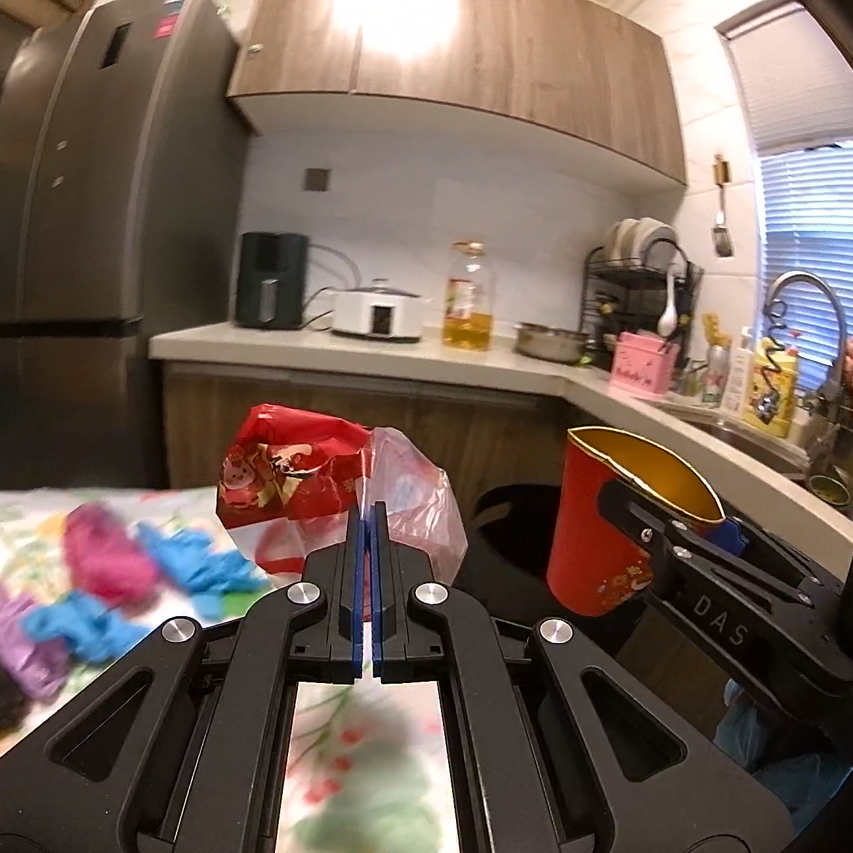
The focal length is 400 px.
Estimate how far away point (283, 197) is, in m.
1.259
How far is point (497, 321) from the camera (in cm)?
137.7
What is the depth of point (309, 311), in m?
1.264
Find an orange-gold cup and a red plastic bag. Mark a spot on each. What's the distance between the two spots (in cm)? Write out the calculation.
Orange-gold cup: at (596, 569), depth ≈ 16.7 cm
Red plastic bag: at (297, 469), depth ≈ 14.0 cm
Offset across the image ≈ 15.1 cm
Depth offset = 16.7 - 14.0 = 2.7 cm
Total distance = √(offset across the image² + depth offset²) = √(15.1² + 2.7²) = 15.3 cm
